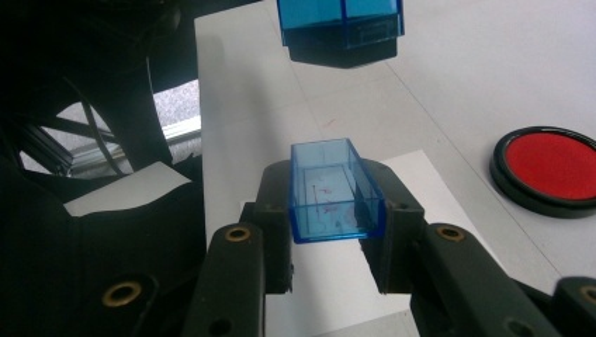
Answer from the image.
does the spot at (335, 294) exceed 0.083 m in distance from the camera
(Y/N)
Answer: Y
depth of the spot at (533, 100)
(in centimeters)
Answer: 24.8
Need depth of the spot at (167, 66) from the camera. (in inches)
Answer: 47.5
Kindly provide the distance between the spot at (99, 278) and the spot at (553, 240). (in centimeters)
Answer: 29.2
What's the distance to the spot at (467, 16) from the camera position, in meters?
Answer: 0.339
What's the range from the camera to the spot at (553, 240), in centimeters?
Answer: 17.9
